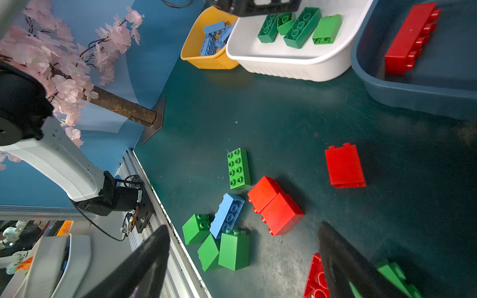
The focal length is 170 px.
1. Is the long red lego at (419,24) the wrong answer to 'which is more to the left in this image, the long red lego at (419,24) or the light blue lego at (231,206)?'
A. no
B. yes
B
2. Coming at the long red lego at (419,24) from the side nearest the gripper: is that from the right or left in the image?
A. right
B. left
B
